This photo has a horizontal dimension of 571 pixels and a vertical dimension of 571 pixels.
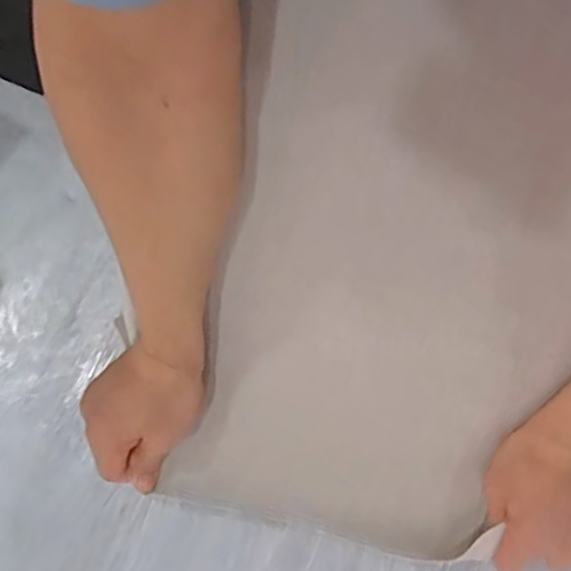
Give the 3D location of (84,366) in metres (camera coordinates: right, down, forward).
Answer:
(-0.187, 0.076, 0.607)

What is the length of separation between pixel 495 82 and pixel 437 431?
0.273 m

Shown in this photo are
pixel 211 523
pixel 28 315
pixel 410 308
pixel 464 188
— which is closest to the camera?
pixel 464 188

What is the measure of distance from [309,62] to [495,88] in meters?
0.110

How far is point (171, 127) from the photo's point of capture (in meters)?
0.342

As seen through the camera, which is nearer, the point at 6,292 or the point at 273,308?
the point at 273,308

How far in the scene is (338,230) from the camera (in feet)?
1.408

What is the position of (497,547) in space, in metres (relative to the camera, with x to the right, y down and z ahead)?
(0.171, 0.210, 0.482)

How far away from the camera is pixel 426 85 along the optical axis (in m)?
0.355

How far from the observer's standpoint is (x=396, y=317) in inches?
17.73

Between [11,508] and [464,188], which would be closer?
[464,188]

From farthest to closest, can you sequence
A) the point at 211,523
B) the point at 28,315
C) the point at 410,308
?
the point at 28,315 → the point at 211,523 → the point at 410,308

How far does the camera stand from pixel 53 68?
0.323 m

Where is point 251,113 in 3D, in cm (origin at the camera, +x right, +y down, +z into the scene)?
(-2.0, -11.0, 39.3)

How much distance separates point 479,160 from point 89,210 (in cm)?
43.4

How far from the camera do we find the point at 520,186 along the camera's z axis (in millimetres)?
370

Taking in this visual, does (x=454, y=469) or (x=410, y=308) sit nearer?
(x=410, y=308)

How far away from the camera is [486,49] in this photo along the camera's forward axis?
0.334 m

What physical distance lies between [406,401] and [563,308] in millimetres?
141

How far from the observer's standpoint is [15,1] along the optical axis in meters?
1.687

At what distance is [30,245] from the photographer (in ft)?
2.127

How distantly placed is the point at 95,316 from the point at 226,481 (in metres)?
0.212

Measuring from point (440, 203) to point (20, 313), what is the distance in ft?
1.413
